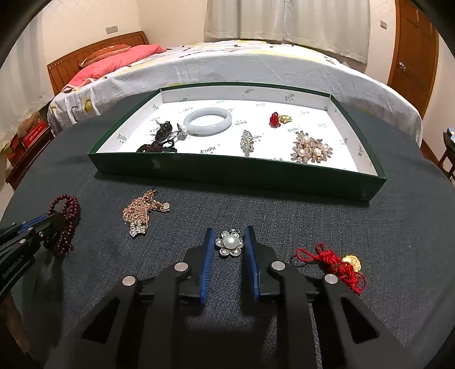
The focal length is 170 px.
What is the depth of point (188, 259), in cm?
8.5
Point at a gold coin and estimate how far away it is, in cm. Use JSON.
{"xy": [351, 259], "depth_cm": 10.1}
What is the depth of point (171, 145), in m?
0.192
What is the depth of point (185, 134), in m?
0.215
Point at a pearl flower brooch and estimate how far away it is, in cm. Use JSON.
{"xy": [231, 243], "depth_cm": 12.1}
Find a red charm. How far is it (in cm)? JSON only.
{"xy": [340, 268], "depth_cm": 9.6}
